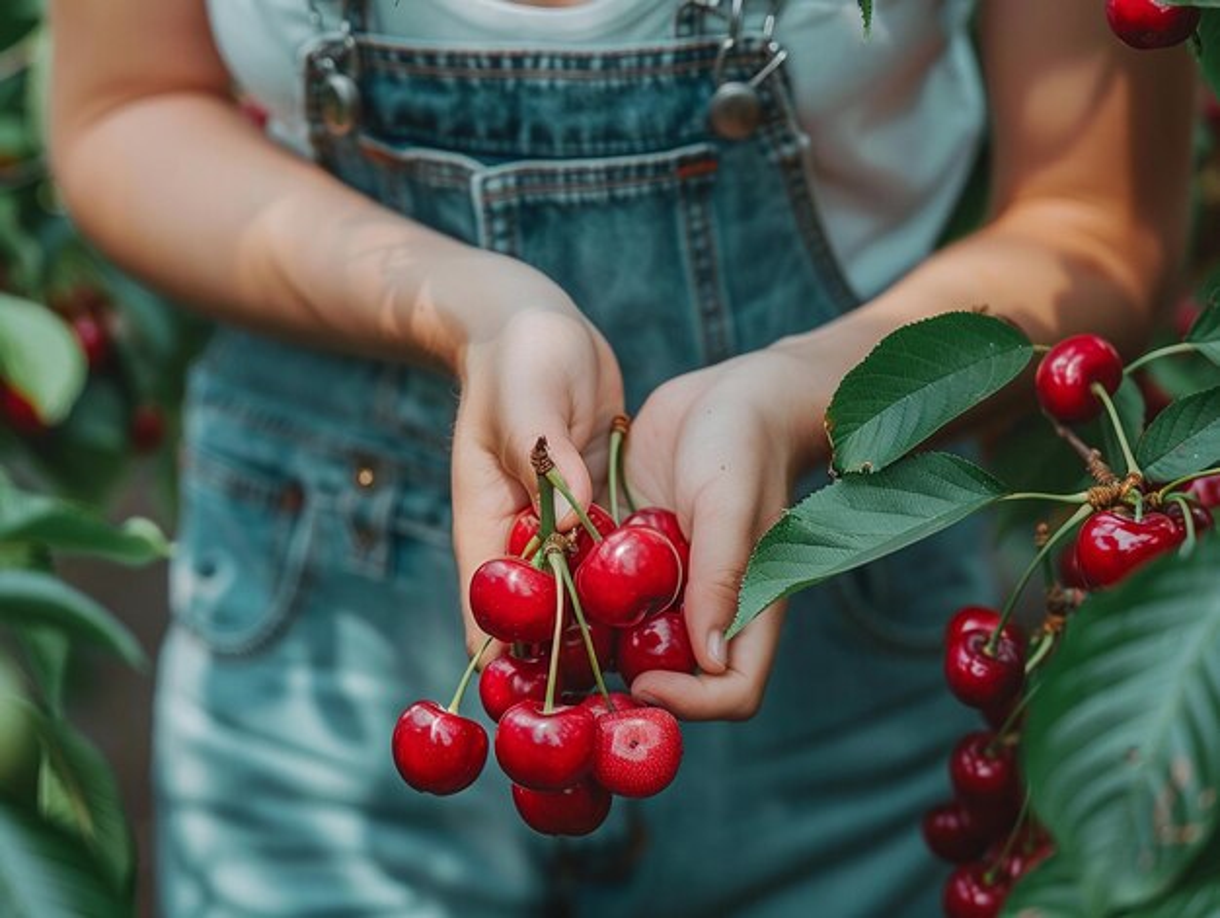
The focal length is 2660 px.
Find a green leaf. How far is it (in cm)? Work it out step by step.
Pixel: (860, 525)
Opposite edges: (741, 585), (979, 468)
Span in the image = sqrt((979 - 741)**2 + (585 - 468)**2) = 265 px
True span ~ 6.6 cm
Depth = focal length * true span / span in the image = 2660 * 6.6 / 265 = 66.2 cm
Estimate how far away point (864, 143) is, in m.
0.899
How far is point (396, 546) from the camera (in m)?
0.942
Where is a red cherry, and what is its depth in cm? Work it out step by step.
Pixel: (630, 577)
Opposite edges: (585, 611), (673, 546)
Span in the image = sqrt((673 - 585)**2 + (611 - 546)**2) = 109 px
True span ~ 2.8 cm
Depth = focal length * true span / span in the image = 2660 * 2.8 / 109 = 68.3 cm
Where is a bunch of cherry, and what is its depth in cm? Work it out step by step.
Pixel: (568, 661)
Opposite edges: (517, 809), (622, 420)
Span in the image = sqrt((622 - 517)**2 + (809 - 420)**2) = 403 px
True span ~ 10.4 cm
Depth = focal length * true span / span in the image = 2660 * 10.4 / 403 = 68.6 cm
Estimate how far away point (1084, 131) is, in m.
0.850
